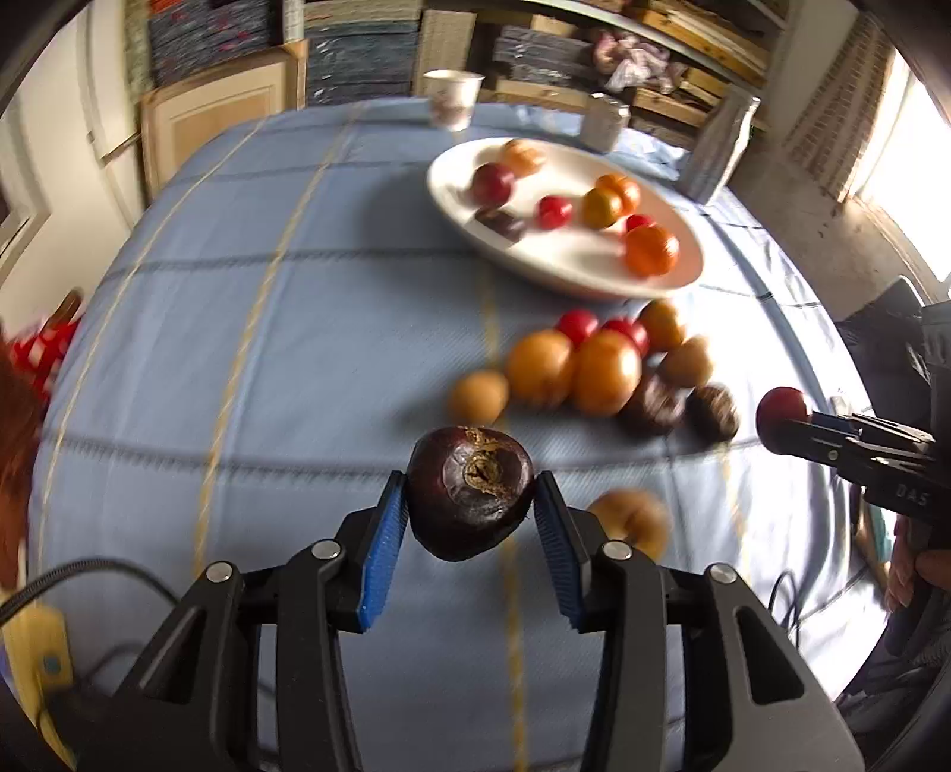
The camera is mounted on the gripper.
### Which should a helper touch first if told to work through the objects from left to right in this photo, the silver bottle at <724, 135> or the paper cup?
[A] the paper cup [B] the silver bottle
A

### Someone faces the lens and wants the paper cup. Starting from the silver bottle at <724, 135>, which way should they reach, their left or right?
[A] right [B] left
A

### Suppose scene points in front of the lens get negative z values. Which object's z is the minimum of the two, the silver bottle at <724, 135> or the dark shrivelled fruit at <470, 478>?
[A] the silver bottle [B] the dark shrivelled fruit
A

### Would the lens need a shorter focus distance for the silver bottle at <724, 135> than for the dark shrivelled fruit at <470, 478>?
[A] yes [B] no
B

